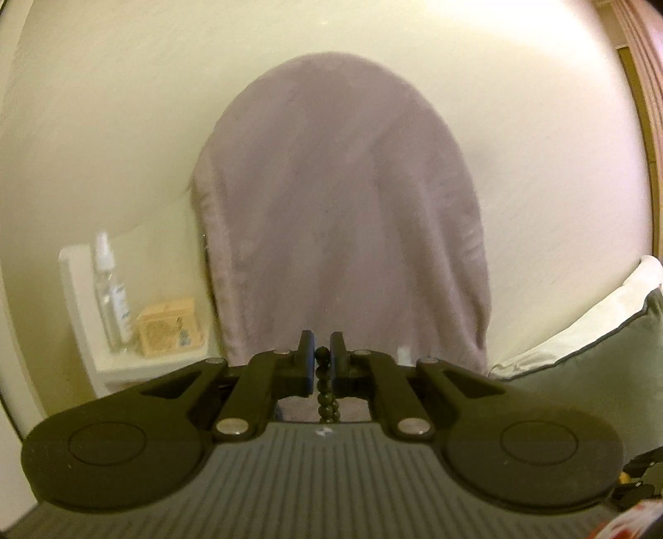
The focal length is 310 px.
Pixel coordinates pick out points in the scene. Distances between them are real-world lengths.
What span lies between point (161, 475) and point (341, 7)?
0.550m

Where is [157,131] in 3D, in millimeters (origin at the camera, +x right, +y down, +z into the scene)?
(-206, -162, 320)

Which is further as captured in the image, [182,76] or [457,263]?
[457,263]

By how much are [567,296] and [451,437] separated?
0.853 m

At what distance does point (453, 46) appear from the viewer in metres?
0.439

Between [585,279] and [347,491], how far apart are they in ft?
3.213

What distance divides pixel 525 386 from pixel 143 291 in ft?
1.933

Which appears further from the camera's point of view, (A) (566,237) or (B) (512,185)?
(A) (566,237)

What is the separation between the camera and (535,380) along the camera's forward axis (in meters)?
0.408

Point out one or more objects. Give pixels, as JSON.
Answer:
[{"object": "dark bead strand", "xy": [324, 379]}]

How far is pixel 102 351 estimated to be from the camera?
0.241 meters

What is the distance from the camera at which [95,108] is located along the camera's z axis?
28.7 cm

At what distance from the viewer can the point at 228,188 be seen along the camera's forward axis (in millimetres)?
322

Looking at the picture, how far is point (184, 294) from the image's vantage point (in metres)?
0.327

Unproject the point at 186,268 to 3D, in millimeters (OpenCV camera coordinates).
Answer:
(-155, 7, 328)

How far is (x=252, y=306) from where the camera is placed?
0.343 meters

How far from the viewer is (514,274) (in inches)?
21.76

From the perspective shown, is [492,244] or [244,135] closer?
[244,135]
